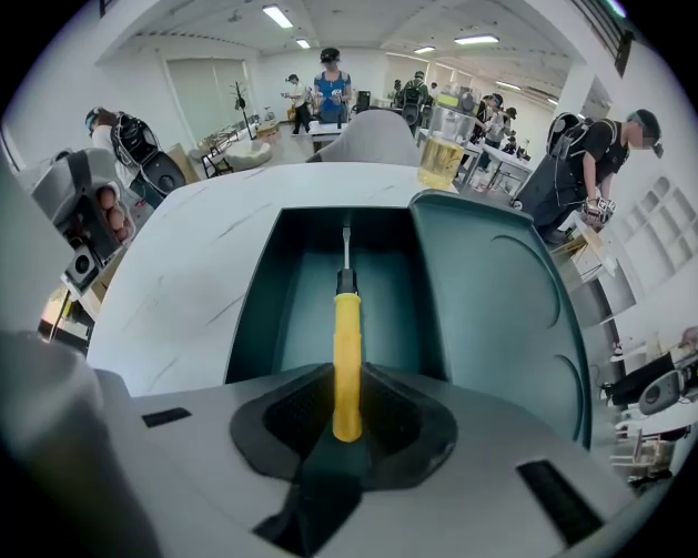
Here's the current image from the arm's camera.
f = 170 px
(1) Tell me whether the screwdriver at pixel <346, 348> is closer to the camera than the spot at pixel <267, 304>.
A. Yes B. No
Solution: A.
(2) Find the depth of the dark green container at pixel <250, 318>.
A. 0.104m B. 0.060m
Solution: A.
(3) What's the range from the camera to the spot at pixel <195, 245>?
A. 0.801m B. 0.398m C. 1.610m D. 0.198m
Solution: D.
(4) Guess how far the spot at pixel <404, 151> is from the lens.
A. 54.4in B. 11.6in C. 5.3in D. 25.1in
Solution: D.
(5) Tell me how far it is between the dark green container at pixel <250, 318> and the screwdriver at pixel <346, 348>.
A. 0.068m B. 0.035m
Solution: A.
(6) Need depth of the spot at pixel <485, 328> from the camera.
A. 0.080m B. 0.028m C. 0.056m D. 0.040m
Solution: A.
